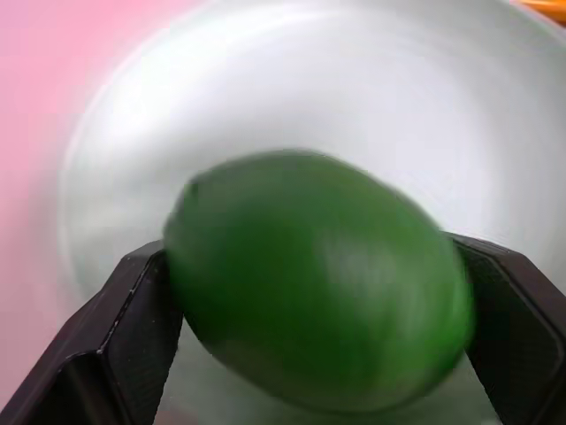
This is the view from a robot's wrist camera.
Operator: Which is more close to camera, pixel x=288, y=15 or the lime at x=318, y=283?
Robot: The lime at x=318, y=283
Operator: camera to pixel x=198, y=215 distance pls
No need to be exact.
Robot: 0.07 metres
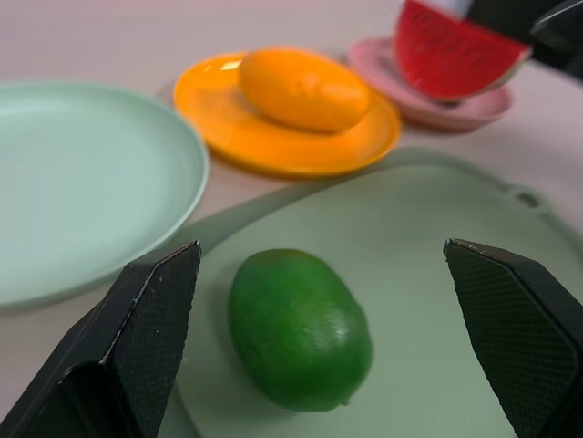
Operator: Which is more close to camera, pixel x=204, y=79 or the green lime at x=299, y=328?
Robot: The green lime at x=299, y=328
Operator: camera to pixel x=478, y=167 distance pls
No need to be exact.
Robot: 0.32 metres
